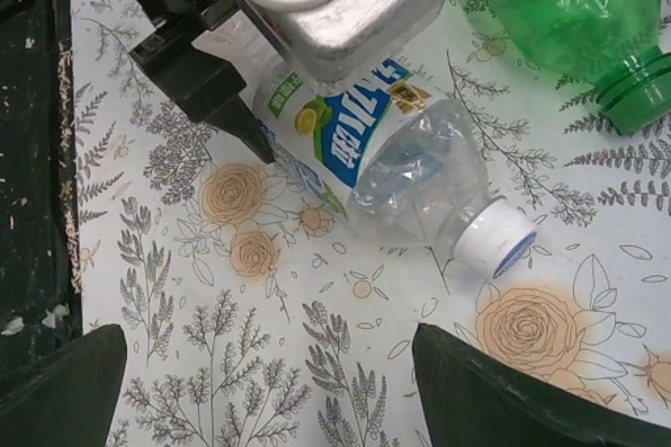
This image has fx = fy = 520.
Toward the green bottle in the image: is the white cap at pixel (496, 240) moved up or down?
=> up
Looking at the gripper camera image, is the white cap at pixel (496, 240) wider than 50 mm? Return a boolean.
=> false
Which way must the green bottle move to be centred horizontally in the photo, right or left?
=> left
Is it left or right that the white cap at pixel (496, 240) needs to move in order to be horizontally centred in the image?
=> left
